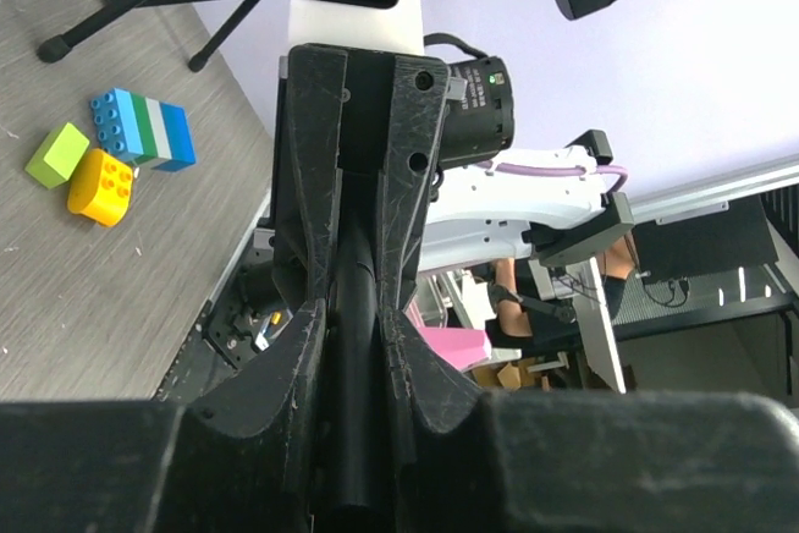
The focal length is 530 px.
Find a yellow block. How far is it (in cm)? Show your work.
Pixel: (103, 177)
Edge pixels: (90, 217), (113, 158)
Size in the image = √((113 − 90)² + (217 − 158)²) = 63 px
True size ≈ 5.5 cm
Depth = focal length × true size / size in the image = 530 × 5.5 / 63 = 46.3 cm
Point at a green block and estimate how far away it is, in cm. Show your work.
Pixel: (60, 153)
Edge pixels: (40, 181), (77, 131)
Size in the image = √((77 − 40)² + (181 − 131)²) = 62 px
True size ≈ 5.3 cm
Depth = focal length × true size / size in the image = 530 × 5.3 / 62 = 45.3 cm
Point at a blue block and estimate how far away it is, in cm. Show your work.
Pixel: (110, 105)
Edge pixels: (107, 92), (124, 161)
Size in the image = √((124 − 107)² + (161 − 92)²) = 71 px
True size ≈ 6.7 cm
Depth = focal length × true size / size in the image = 530 × 6.7 / 71 = 50.0 cm
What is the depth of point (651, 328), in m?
4.77
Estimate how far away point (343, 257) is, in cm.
16.8
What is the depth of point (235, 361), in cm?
58.4
